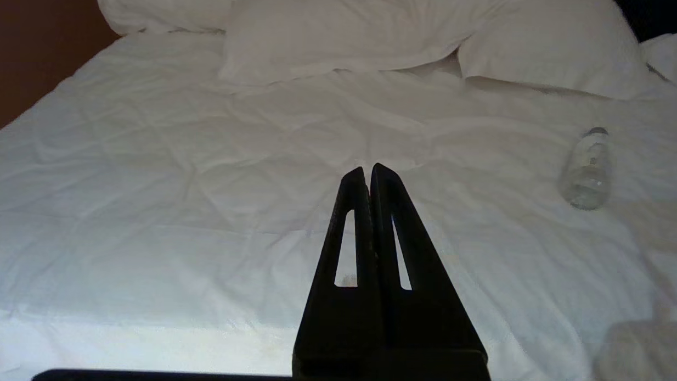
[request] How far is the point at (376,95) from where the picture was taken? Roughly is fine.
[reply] 34 in
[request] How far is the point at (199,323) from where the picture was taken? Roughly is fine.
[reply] 18 in
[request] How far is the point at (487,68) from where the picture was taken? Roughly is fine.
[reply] 31 in
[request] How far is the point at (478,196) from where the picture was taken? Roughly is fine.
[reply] 24 in
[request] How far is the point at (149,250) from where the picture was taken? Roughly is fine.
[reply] 21 in
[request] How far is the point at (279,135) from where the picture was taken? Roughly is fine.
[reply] 30 in
